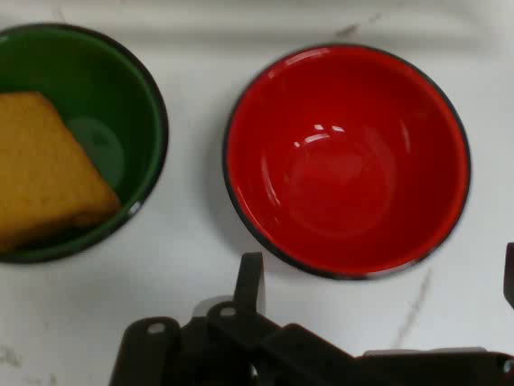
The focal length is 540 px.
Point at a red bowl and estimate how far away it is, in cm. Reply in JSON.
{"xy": [348, 159], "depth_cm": 37.6}
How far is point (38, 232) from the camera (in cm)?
31.8
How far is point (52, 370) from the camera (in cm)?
32.8
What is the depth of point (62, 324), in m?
0.336
